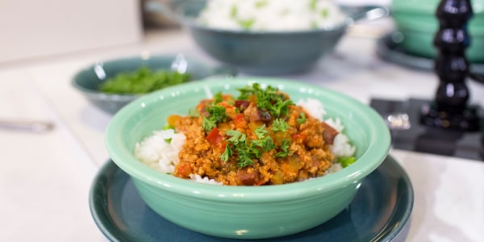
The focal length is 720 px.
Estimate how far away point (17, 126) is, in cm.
63.3
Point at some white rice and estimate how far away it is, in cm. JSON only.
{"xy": [172, 148], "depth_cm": 47.7}
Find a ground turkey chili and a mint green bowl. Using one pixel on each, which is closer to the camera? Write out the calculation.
Ground turkey chili: at (253, 139), depth: about 45.5 cm
Mint green bowl: at (246, 198), depth: about 39.4 cm
Compare the depths: 39.4 < 45.5
Closer: mint green bowl
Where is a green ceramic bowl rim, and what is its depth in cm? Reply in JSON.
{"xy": [252, 191], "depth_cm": 39.6}
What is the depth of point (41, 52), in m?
0.870
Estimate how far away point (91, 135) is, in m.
0.615
